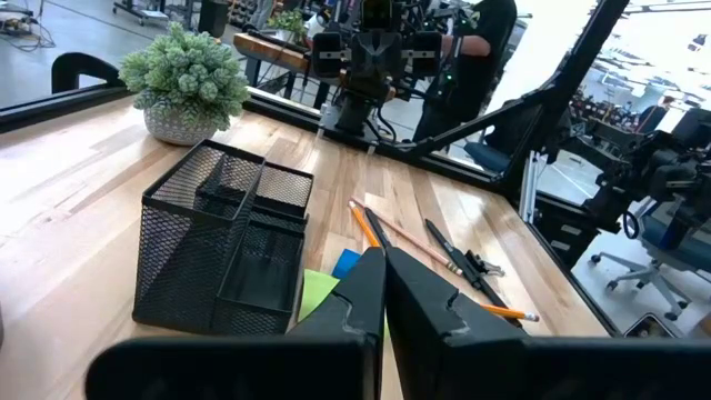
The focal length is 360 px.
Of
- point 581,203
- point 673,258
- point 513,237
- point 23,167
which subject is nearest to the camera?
point 23,167

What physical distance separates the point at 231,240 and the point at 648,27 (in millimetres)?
5176

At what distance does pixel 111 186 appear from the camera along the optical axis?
36.6 centimetres

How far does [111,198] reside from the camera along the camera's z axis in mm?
349

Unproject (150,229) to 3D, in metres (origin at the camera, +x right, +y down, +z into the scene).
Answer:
(-0.124, 0.016, 0.214)

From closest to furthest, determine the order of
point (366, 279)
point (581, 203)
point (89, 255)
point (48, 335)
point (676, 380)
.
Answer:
point (676, 380) → point (366, 279) → point (48, 335) → point (89, 255) → point (581, 203)

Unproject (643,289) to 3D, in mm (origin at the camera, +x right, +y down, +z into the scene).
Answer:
(2229, 674, 2773)

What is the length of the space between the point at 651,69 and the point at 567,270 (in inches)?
183.82

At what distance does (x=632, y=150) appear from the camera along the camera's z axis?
2.393 feet

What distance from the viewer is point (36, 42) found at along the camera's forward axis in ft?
10.138

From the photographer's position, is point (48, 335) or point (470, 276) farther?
point (470, 276)

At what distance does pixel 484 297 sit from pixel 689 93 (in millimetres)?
4908

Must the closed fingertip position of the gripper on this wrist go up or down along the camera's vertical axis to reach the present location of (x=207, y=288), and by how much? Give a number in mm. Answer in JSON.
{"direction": "down", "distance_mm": 38}

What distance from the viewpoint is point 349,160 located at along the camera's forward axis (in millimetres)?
659

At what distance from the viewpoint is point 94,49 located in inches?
129.16

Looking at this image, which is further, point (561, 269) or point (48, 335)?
point (561, 269)

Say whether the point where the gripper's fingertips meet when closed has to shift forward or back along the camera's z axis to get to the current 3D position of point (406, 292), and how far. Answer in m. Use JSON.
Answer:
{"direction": "back", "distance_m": 0.032}

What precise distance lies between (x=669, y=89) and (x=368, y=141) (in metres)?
4.682

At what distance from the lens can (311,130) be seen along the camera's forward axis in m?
0.733

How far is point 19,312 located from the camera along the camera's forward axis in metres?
0.226

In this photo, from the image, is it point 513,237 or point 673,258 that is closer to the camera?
point 513,237

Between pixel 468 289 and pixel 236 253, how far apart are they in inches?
10.44

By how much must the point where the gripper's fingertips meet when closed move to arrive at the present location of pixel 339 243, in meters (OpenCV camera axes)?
(-0.031, 0.028, 0.303)

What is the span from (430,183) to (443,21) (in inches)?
11.06

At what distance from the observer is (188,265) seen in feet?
0.755

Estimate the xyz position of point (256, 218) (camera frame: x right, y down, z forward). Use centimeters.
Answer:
(-9.5, 1.4, 33.6)

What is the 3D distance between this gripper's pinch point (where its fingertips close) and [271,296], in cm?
21.1
